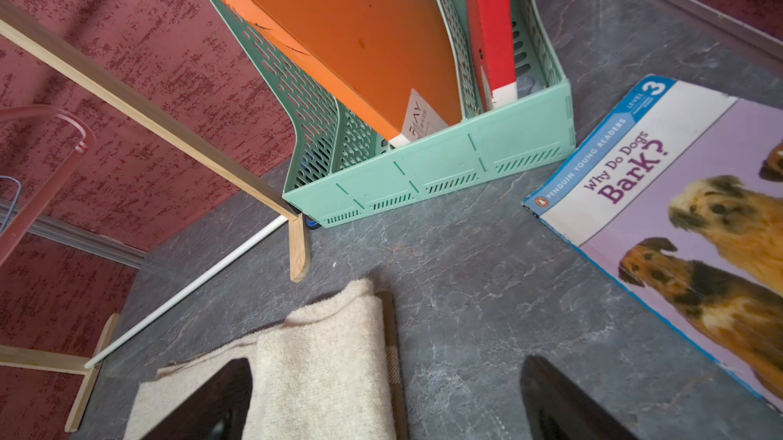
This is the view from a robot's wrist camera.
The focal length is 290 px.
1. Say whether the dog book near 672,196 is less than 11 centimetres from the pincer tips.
no
